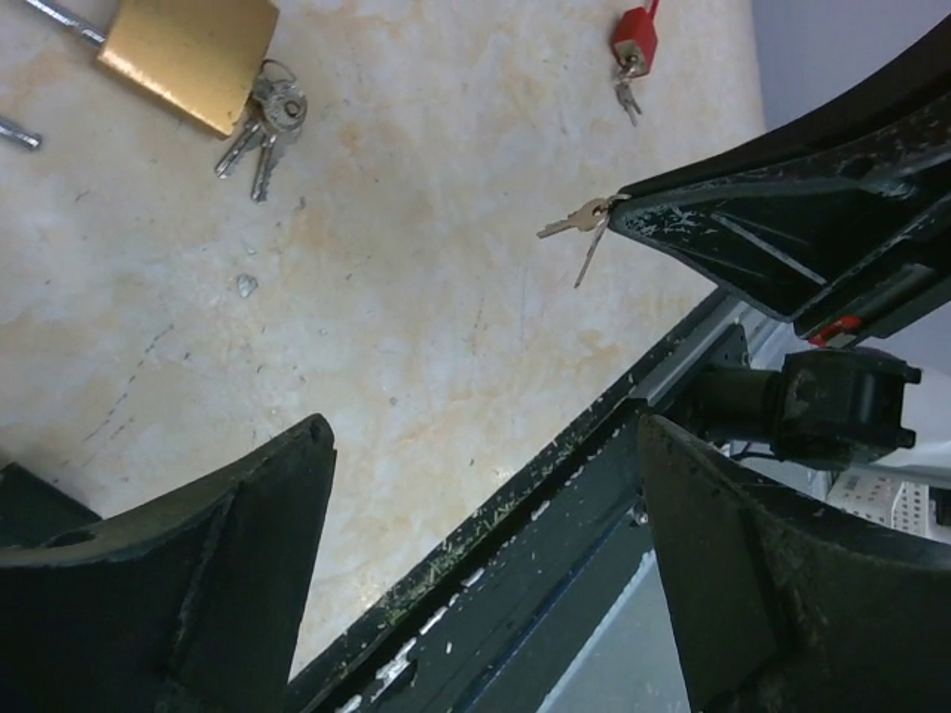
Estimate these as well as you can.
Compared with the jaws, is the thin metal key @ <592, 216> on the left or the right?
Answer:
Right
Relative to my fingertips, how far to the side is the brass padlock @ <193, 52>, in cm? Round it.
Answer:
10 cm left
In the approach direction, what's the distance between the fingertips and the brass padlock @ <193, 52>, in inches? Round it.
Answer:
5 in
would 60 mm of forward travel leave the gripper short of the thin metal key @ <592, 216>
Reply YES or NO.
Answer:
YES
